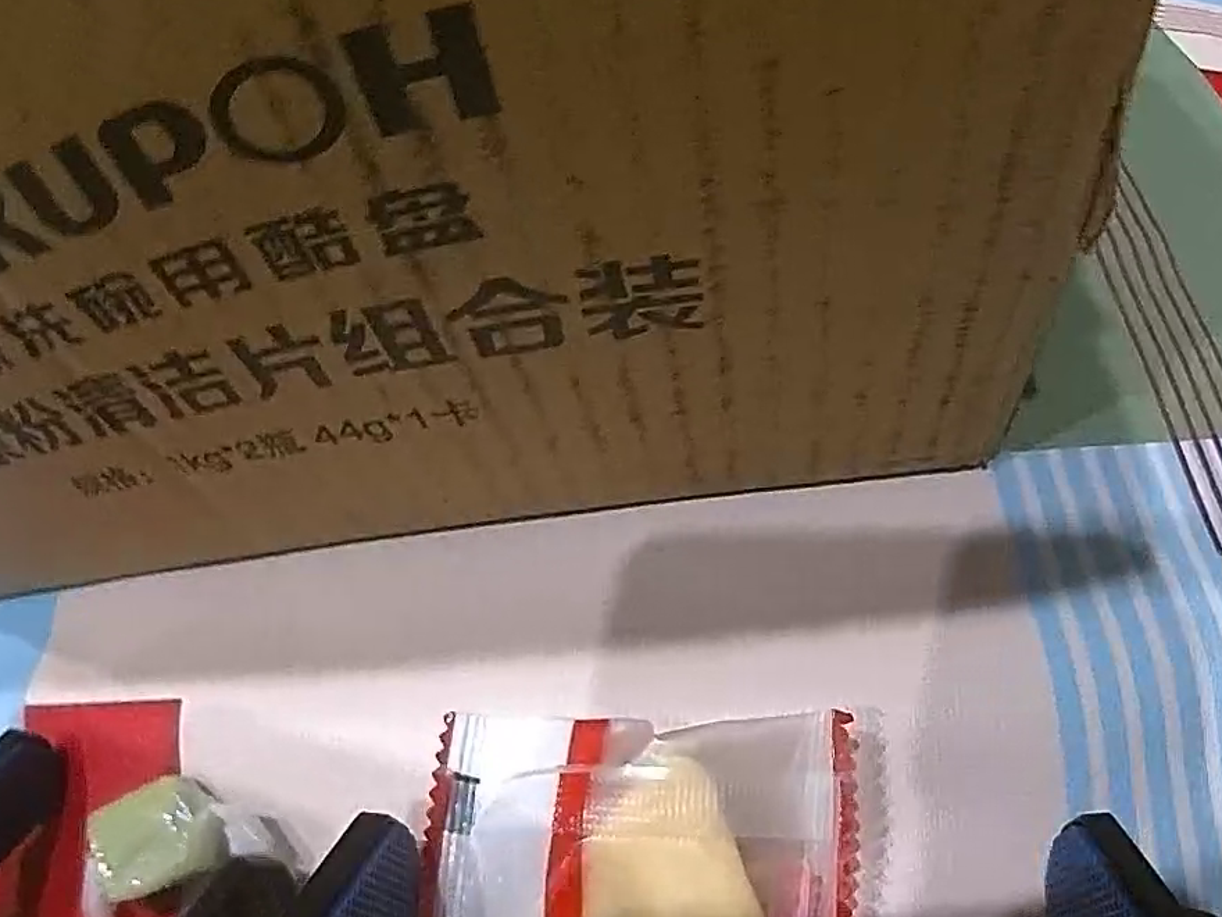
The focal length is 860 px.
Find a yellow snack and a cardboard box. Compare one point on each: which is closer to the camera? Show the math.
Yellow snack: at (670, 906), depth ≈ 10.3 cm
Cardboard box: at (246, 85), depth ≈ 5.5 cm
Comparison: 5.5 < 10.3
Closer to the camera: cardboard box
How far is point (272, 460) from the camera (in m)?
0.109
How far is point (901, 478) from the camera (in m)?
0.138
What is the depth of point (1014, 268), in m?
0.090
